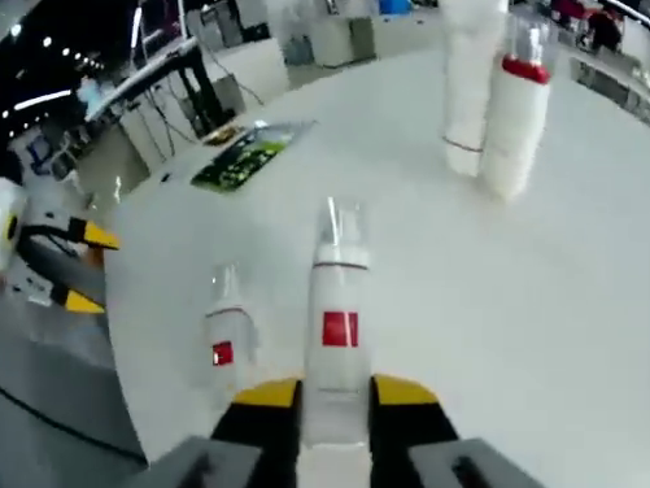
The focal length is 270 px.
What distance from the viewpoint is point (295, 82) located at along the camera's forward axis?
297.2 centimetres

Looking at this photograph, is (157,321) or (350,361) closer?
(350,361)

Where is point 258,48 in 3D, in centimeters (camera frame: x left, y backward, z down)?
(47.5, -151.6, -138.1)

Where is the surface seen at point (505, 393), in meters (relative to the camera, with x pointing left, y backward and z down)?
(-0.106, -0.116, 0.087)

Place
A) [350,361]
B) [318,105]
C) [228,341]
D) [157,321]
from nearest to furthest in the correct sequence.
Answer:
[350,361], [228,341], [157,321], [318,105]

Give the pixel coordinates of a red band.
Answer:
[526, 70]

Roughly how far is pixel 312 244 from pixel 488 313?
0.468ft

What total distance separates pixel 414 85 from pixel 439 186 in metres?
0.31

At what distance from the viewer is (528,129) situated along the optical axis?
0.14 meters

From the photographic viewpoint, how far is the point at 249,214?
26.2cm

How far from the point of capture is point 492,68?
0.477ft

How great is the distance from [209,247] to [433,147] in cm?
26.0

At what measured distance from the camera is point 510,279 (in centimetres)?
16.1

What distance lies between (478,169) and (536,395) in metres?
0.20

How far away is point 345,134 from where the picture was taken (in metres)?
0.33

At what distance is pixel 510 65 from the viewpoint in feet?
0.41

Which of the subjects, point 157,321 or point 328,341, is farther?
point 157,321

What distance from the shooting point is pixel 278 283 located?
7.97 inches
